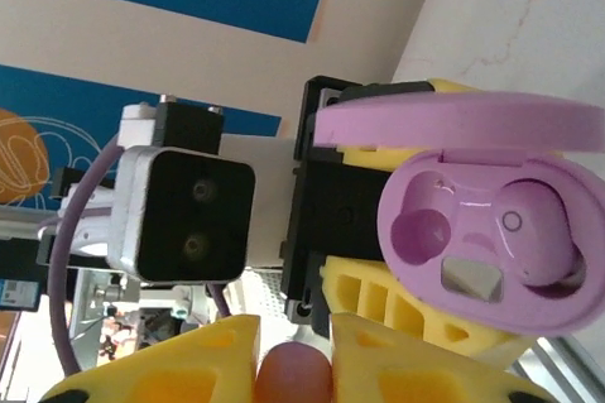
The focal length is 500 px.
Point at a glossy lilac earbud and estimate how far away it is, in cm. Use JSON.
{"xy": [532, 215], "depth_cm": 10.0}
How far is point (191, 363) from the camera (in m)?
0.071
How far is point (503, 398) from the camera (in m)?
0.061
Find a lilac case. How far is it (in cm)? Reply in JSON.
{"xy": [491, 139], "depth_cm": 7.9}
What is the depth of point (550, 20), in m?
0.467
